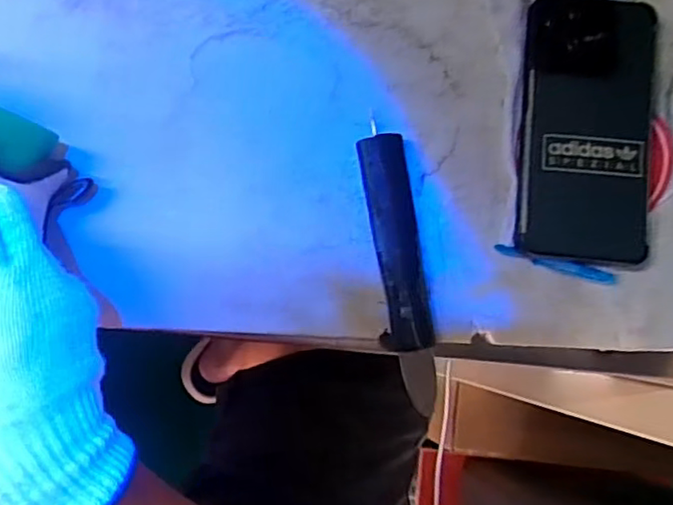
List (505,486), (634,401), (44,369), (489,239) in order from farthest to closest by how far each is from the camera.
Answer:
(505,486), (634,401), (489,239), (44,369)

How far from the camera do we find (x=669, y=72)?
431 mm

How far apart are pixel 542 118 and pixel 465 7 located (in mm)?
87

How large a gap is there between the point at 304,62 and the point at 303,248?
0.379 feet

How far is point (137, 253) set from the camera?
1.197 feet

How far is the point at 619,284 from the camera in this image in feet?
1.383

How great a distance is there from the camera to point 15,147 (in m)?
0.317

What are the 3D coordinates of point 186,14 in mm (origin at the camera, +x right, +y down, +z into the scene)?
(-92, -145, 381)

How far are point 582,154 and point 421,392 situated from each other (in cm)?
17.6

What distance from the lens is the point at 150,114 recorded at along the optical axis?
0.374 metres

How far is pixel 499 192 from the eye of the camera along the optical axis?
1.367 ft

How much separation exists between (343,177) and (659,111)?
206mm

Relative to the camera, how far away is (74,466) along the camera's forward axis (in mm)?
258

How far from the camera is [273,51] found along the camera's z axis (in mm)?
393

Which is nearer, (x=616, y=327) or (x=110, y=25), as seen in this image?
(x=110, y=25)

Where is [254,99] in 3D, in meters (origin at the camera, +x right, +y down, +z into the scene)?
(-0.051, -0.094, 0.389)

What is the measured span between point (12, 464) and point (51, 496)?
23 mm

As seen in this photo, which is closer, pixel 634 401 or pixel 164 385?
pixel 634 401

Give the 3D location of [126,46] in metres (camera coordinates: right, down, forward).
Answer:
(-0.126, -0.124, 0.373)

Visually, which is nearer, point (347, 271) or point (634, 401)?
point (347, 271)

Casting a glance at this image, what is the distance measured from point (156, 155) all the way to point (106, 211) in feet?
0.146

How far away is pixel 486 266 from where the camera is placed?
0.412 m

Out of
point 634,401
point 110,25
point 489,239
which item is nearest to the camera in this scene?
point 110,25
